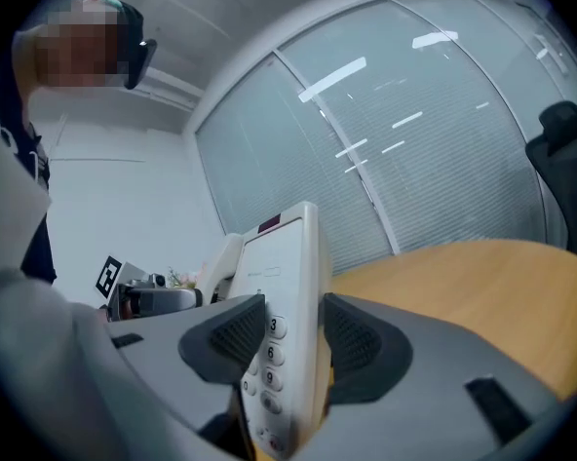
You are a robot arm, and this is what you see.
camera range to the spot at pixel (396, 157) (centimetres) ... 55.9
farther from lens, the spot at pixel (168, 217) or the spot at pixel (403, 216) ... spot at pixel (168, 217)
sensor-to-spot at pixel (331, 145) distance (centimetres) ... 69.5
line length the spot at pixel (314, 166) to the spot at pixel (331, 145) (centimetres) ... 14.6
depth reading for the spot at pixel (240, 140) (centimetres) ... 96.4
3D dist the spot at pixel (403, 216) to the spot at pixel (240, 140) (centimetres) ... 115.7
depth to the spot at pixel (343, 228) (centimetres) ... 75.3
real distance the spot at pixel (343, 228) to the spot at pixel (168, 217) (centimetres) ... 131.3
